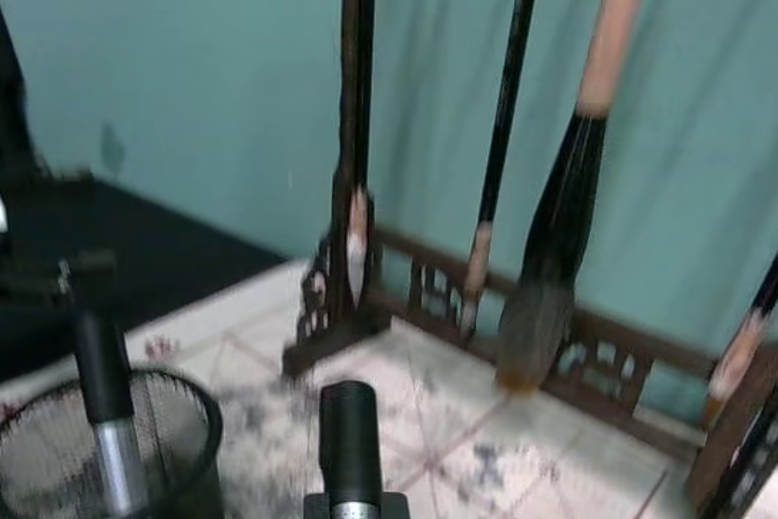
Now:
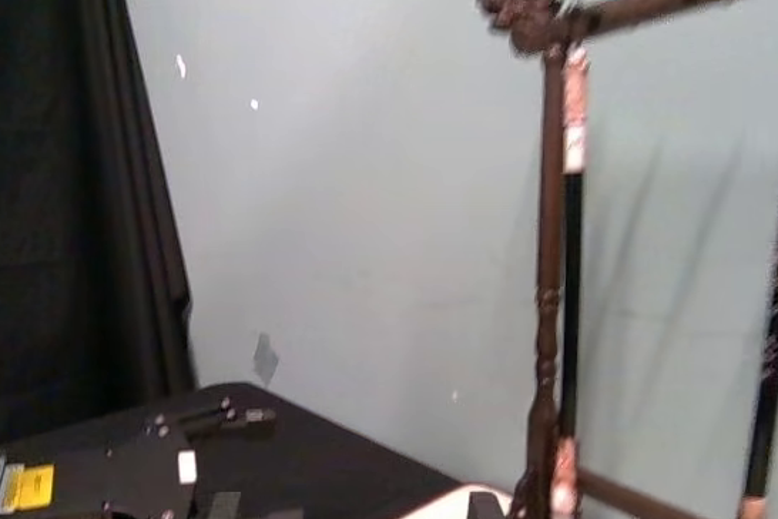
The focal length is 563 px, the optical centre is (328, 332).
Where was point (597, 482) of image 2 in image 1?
[384, 231]
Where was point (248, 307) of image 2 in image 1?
[85, 90]
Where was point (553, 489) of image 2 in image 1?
[348, 239]
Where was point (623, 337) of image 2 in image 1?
[431, 111]
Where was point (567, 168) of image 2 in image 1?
out of view
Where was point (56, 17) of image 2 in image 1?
out of view
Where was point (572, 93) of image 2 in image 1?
out of view
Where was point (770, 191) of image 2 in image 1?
out of view
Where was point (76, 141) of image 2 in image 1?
out of view
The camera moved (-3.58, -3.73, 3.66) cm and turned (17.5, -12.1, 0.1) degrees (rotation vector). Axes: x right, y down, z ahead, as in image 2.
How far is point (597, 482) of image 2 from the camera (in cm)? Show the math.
Match in image 1: (384, 231)
Lens distortion: small
With the camera's turn undone = (384, 231) rotated by (-17.5, 12.1, -0.1) degrees = (508, 404)
Shift in x = 508 - 597 = -89 px
Pixels from centre = 508 - 328 = 180 px
Depth = (focal length * move right - pixels from centre * move ahead) / shift = (563 * (-3.58) - 180 * 3.66) / (-89) = (-2015.54 - 658.8) / (-89) = -2674.34 / (-89) = 30.0 cm
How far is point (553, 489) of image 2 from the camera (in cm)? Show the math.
Match in image 1: (348, 239)
Lens distortion: small
With the camera's turn undone = (348, 239) rotated by (-17.5, 12.1, -0.1) degrees = (470, 413)
Shift in x = 470 - 553 = -83 px
Pixels from centre = 470 - 328 = 142 px
Depth = (focal length * move right - pixels from centre * move ahead) / shift = (563 * (-3.58) - 142 * 3.66) / (-83) = (-2015.54 - 519.72) / (-83) = -2535.26 / (-83) = 30.5 cm
